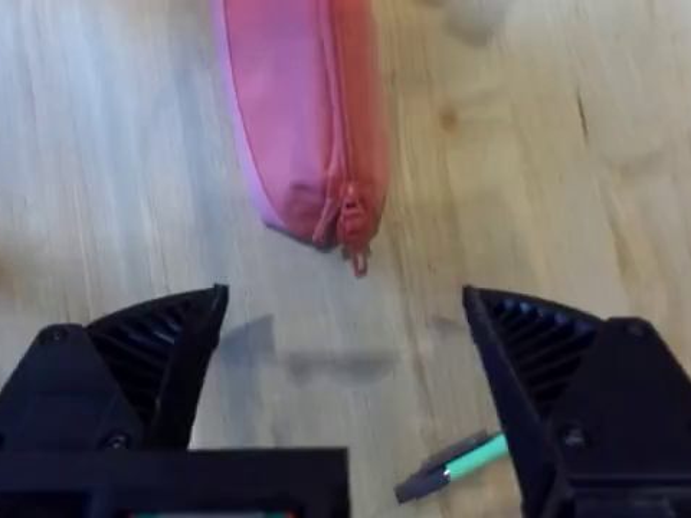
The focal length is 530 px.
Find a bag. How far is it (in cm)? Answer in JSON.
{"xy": [298, 114], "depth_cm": 25.3}
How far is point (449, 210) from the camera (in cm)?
32.7
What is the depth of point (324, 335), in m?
0.319
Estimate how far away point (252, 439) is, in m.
0.313
